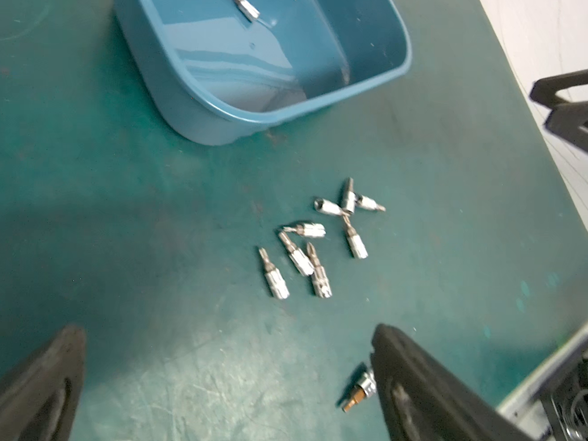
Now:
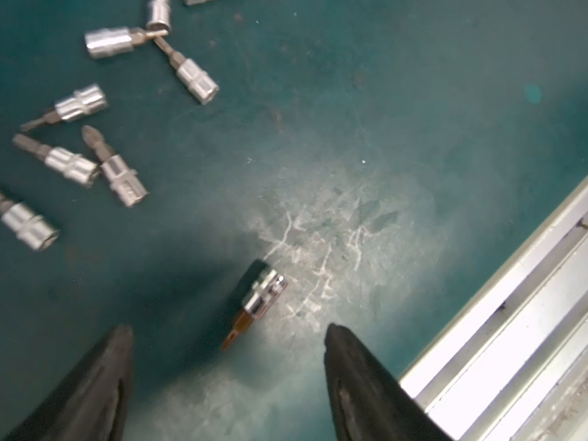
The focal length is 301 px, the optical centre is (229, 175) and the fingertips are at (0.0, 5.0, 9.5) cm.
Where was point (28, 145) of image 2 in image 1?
[285, 241]
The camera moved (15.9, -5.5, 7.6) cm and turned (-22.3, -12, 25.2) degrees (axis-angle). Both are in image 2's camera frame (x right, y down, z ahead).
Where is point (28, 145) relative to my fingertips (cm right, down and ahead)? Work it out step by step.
Match in image 1: (285, 241)
Lens distortion: small
With the camera's turn undone = (285, 241) rotated by (22.3, 12, -25.2) degrees = (352, 79)
Parallax in x = 352 − 28 = 324 px
Pixels from centre = 352 − 229 = 123 px
Depth = (focal length × move right − pixels from centre × move ahead) ÷ parallax = (301 × 15.9 − 123 × 7.6) ÷ 324 = (4785.9 − 934.8) ÷ 324 = 3851.1 ÷ 324 = 11.9 cm
Right of the camera = (x − centre x) × depth ÷ focal length = (28 − 229) × 11.9 ÷ 301 = -7.9 cm
Down from the camera = (y − centre y) × depth ÷ focal length = (145 − 175) × 11.9 ÷ 301 = -1.2 cm
Offset = (right, down, depth) − fingertips = (-7.9, -1.2, 11.9) − (0.0, 5.0, 9.5) = (-7.9, -6.2, 2.4) cm
Between the fingers? no
